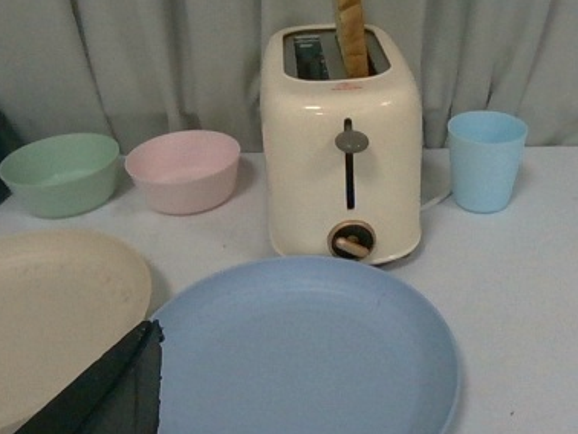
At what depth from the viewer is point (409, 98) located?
0.461 metres

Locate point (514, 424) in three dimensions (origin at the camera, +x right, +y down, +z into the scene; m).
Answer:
(0.146, 0.134, 0.389)

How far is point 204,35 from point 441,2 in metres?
0.246

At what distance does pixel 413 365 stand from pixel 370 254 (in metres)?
0.113

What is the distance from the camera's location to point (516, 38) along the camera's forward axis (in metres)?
0.612

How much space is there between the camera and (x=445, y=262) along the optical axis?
1.755ft

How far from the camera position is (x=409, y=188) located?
49.7 centimetres

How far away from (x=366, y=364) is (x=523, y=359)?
0.115 meters

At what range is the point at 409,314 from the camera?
45.6 centimetres

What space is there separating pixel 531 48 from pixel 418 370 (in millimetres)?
380

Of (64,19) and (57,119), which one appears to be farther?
(57,119)

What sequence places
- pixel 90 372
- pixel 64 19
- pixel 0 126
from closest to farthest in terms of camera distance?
pixel 90 372, pixel 64 19, pixel 0 126

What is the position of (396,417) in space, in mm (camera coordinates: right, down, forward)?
(70, 129, 392)

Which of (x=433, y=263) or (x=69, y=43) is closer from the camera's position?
(x=433, y=263)

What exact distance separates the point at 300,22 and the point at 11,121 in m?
0.353

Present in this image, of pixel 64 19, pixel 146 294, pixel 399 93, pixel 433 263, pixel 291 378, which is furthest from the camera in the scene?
pixel 64 19

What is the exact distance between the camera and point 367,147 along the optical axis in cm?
46.4

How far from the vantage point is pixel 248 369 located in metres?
0.438

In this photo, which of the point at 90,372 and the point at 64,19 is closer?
the point at 90,372

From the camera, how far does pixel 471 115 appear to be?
1.979 feet

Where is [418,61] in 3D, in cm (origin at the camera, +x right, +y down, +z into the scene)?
(13.5, -16.2, 61.8)

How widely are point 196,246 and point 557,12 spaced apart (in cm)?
43.3

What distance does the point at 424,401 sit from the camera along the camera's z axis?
39.6cm
